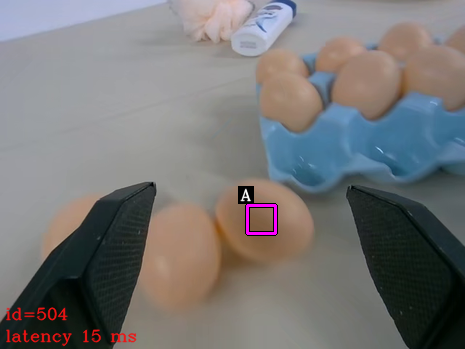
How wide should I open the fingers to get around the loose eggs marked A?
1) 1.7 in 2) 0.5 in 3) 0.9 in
1) 1.7 in
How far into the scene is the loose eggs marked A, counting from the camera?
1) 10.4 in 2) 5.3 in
2) 5.3 in
